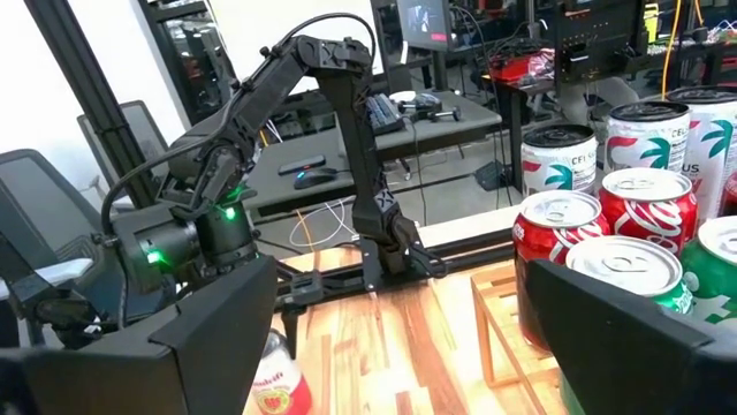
In the left-right direction, the red cola can at x=561, y=219 is displaced from the claw by 11.8 cm right.
The green can at x=709, y=251 is located 19.6 cm from the end effector's fingertips.
The distance from the camera to the red cola can at x=561, y=219 is 25.8 cm.
